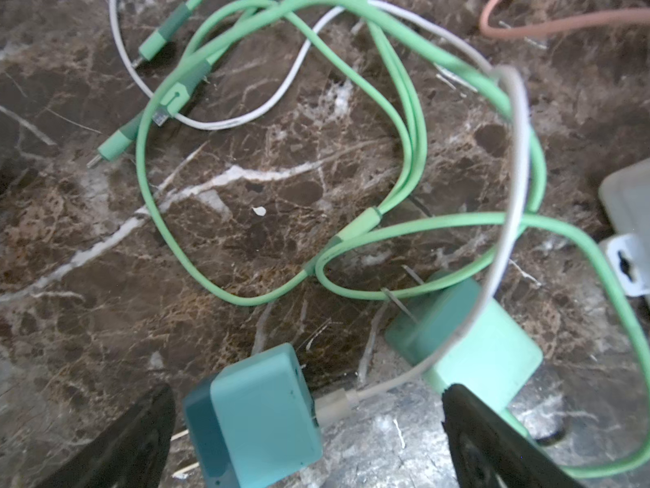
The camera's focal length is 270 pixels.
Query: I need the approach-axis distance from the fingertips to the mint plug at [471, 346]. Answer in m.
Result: 0.016
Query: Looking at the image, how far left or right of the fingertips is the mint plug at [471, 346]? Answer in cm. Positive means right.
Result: 6.4
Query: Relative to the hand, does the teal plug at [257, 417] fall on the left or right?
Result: left
